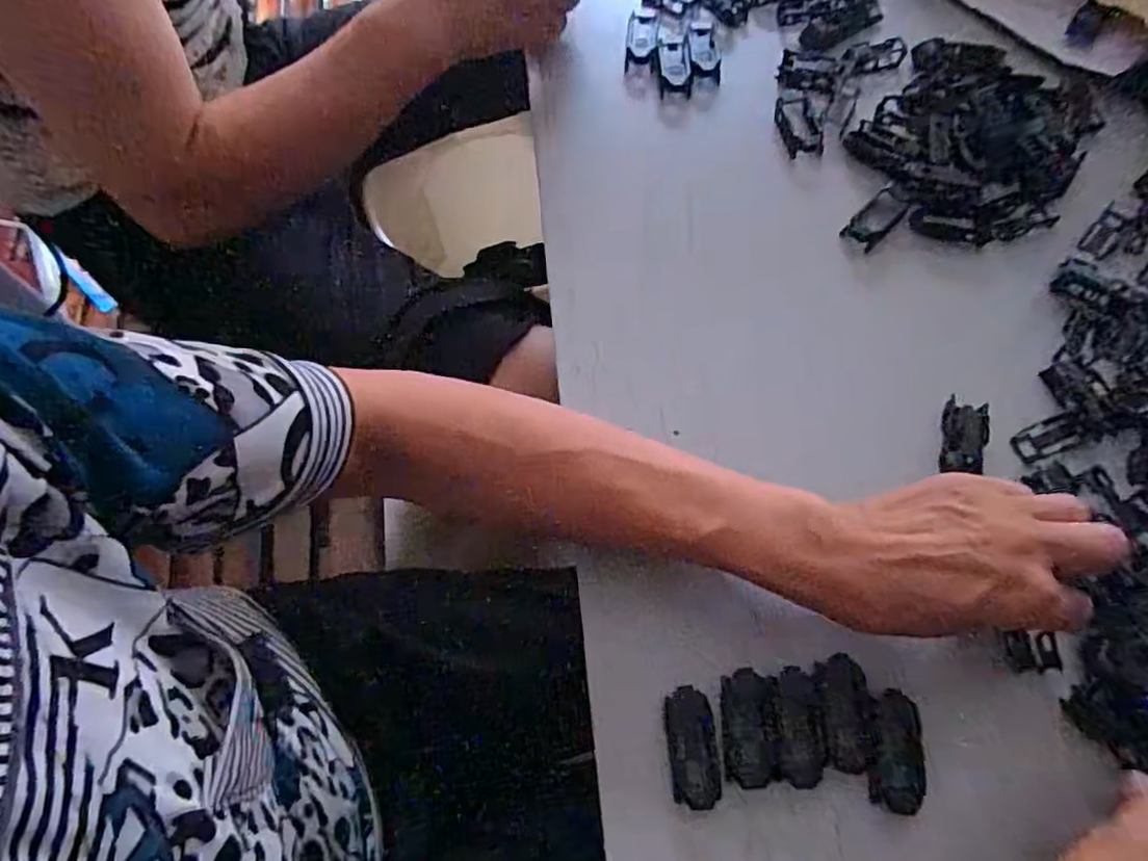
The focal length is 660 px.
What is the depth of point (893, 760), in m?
0.302
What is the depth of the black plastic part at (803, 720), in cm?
31.0
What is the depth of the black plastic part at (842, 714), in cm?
31.1
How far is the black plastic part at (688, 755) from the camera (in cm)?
30.9
